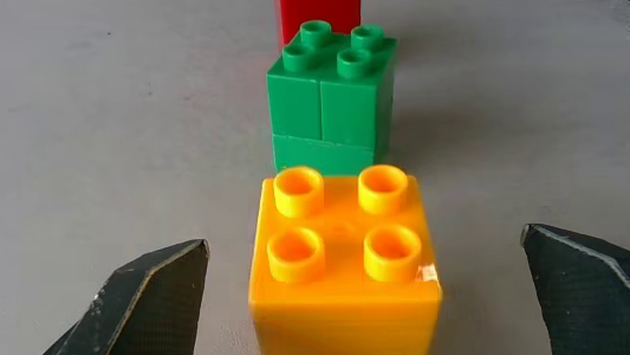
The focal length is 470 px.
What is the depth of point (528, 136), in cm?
16.5
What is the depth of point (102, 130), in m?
0.176
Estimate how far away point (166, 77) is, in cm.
20.4
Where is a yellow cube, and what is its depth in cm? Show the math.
Position in the image: (345, 290)
Endpoints: (249, 286), (438, 283)
Apparent size = √((438 − 249)² + (286 − 283)²) = 189 px
True size ≈ 3.2 cm
Depth = focal length × true size / apparent size = 470 × 3.2 / 189 = 8.0 cm
